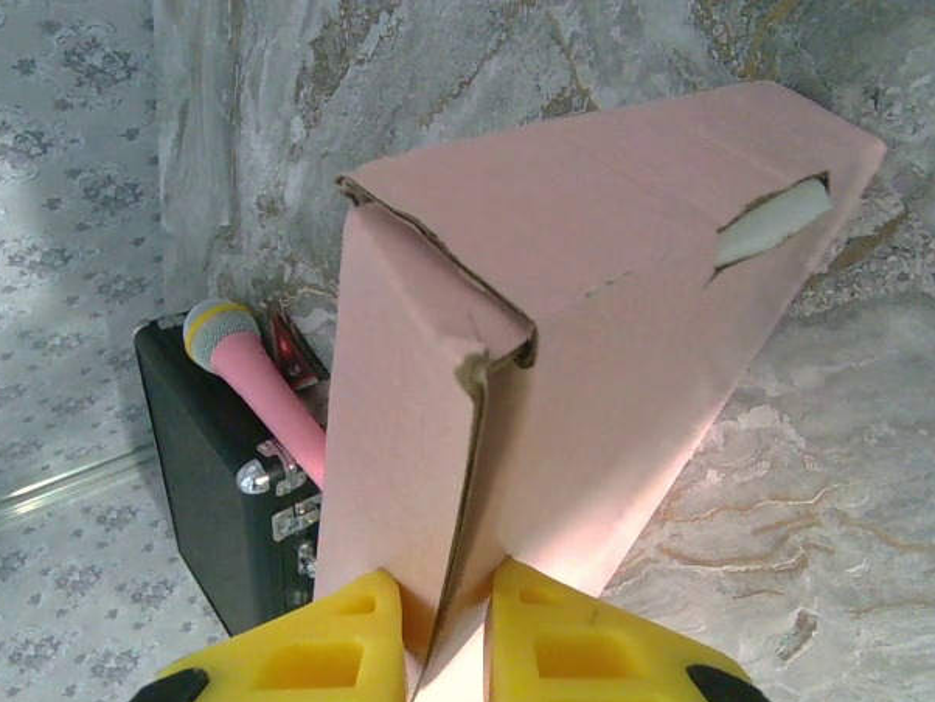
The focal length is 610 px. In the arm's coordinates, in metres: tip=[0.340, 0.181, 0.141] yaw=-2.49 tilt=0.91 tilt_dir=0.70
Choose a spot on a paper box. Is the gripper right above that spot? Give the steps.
Paper box: at (566, 288)
Spot straight below the gripper: (810, 365)
Error right in the image ≈ 0.015 m (as if seen from straight overhead; perspective puts the point's pixel left of the landing spot)
Error up in the image ≈ 0.055 m
Image right, in the arm's axes = (cos(yaw), sin(yaw)) = (cos(-2.49), sin(-2.49)) = (-0.795, -0.606)
Image up, in the arm's axes = (-sin(yaw), cos(yaw)) = (0.606, -0.795)
Move = error right × image right + error up × image up = 0.015 × (-0.795, -0.606) + 0.055 × (0.606, -0.795) = (0.021, -0.053) m
Goal = tip + move = (0.340, 0.181) + (0.021, -0.053) = (0.361, 0.128) m
Distance to move = √(0.021² + (-0.053)²) = 0.057 m
Lined up (within 0.02 m)? 0.057 ≥ 0.02, so no
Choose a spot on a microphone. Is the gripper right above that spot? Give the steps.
Microphone: at (224, 342)
Spot straight below the gripper: (810, 365)
Error right in the image ≈ -0.335 m
Error up in the image ≈ -0.094 m (as if seen from straight overhead; perspective puts the point's pixel above the landing spot)
Image right, in the arm's axes = (cos(yaw), sin(yaw)) = (cos(-2.49), sin(-2.49)) = (-0.795, -0.606)
Image up, in the arm's axes = (-sin(yaw), cos(yaw)) = (0.606, -0.795)
Move = error right × image right + error up × image up = -0.335 × (-0.795, -0.606) + (-0.094) × (0.606, -0.795) = (0.209, 0.278) m
Goal = tip + move = (0.340, 0.181) + (0.209, 0.278) = (0.549, 0.459) m
Distance to move = √(0.209² + 0.278²) = 0.348 m
Lined up (within 0.02 m)? 0.348 ≥ 0.02, so no
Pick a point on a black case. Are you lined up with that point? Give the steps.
Black case: at (244, 503)
Spot straight below the gripper: (810, 365)
Error right in the image ≈ -0.269 m
Error up in the image ≈ -0.178 m
Image right, in the arm's axes = (cos(yaw), sin(yaw)) = (cos(-2.49), sin(-2.49)) = (-0.795, -0.606)
Image up, in the arm's axes = (-sin(yaw), cos(yaw)) = (0.606, -0.795)
Move = error right × image right + error up × image up = -0.269 × (-0.795, -0.606) + (-0.178) × (0.606, -0.795) = (0.106, 0.305) m
Goal = tip + move = (0.340, 0.181) + (0.106, 0.305) = (0.446, 0.486) m
Distance to move = √(0.106² + 0.305²) = 0.323 m
Lined up (within 0.02 m)? 0.323 ≥ 0.02, so no
